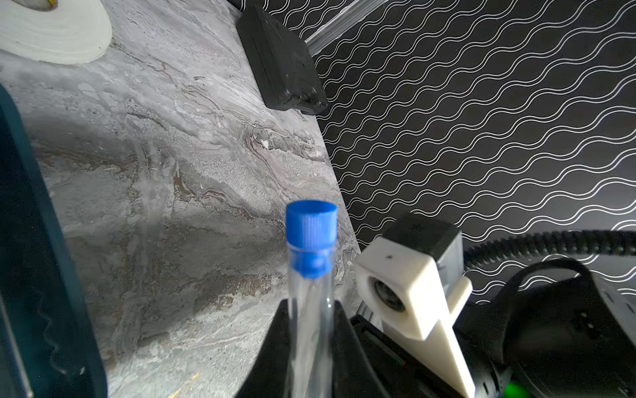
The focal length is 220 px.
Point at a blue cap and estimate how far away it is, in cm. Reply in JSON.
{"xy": [303, 227], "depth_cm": 6.8}
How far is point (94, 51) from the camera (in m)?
0.219
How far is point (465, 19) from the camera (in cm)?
53.9
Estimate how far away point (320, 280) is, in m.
0.073
